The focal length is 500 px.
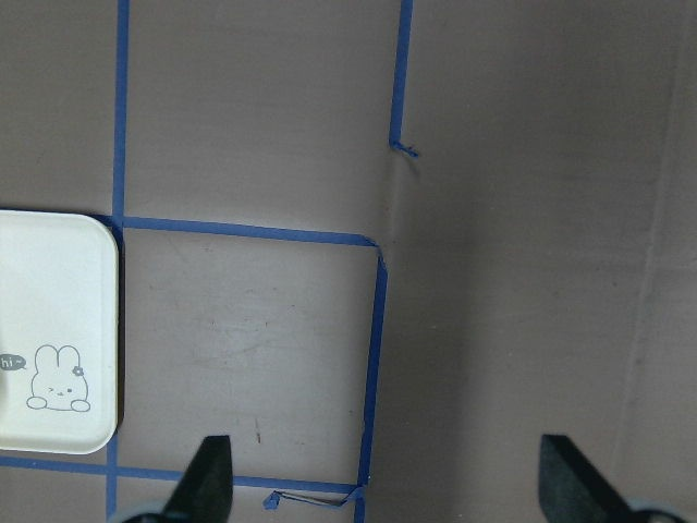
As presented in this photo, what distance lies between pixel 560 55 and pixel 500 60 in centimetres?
5.2

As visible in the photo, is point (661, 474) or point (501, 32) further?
point (661, 474)

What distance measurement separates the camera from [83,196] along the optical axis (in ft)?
1.48

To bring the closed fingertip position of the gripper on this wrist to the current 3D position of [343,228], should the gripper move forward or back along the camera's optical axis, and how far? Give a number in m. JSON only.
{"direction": "forward", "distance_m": 0.293}

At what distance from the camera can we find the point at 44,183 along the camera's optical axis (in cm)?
44.8

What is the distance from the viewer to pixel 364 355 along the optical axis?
469 mm

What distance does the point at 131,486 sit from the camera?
1.594 ft

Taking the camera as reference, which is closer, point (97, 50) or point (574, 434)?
point (97, 50)

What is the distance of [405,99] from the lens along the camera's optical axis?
438mm

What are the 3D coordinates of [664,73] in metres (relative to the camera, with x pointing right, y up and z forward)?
(0.272, 0.165, 0.436)

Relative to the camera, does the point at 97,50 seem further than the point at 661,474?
No

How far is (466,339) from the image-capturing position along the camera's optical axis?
46.7 cm

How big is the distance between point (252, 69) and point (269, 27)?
0.04 m

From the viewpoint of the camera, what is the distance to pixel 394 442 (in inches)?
18.90

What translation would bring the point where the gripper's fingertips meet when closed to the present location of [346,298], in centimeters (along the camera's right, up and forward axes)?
(-1.6, 2.6, 30.2)

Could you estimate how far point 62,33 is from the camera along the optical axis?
431mm

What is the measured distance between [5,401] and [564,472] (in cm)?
51.7

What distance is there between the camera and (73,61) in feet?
1.42

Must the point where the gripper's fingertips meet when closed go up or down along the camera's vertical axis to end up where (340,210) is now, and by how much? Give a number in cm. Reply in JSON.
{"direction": "up", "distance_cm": 10.5}

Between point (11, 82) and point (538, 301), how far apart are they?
50.5cm

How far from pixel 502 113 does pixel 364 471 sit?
1.158 feet

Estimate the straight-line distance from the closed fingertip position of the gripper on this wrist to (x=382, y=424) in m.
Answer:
0.33

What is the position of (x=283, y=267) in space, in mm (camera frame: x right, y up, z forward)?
(-61, -3, 458)

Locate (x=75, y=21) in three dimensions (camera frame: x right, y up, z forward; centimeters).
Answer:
(-23.6, 20.7, 43.0)

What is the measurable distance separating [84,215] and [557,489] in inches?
17.38
